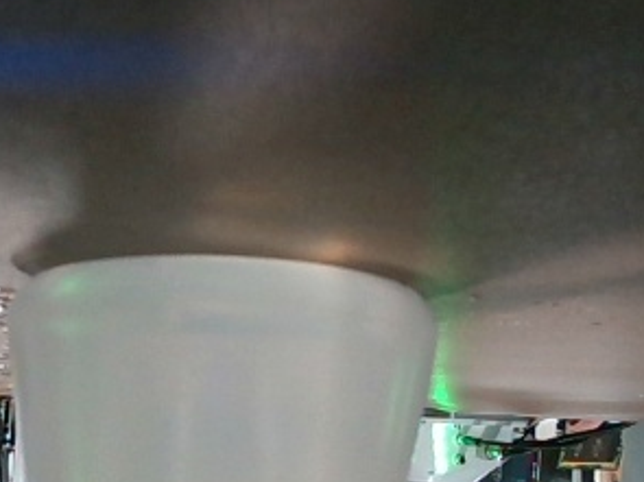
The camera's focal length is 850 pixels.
Q: What's the depth to the spot at pixel column 193, row 199?
A: About 3.4 in.
Q: how far between the spot at pixel column 444, row 18 and the spot at pixel column 433, row 199
A: About 1.4 in.
Q: how far is it the spot at pixel column 88, row 456 to the spot at pixel column 352, row 271
A: About 1.7 in.
Q: Under 2 in from the camera, the spot at pixel column 352, row 271? (yes/no)
A: No.
Q: Tell me the distance between the camera and the spot at pixel column 88, row 456.
A: About 4.3 in.
Q: dist the spot at pixel column 193, row 199 to the spot at pixel column 396, row 142?
A: About 1.0 in.
Q: Estimate depth: the spot at pixel column 173, row 212.
A: About 3.6 in.
Q: What is the depth value of the spot at pixel column 433, row 199?
A: About 3.4 in.
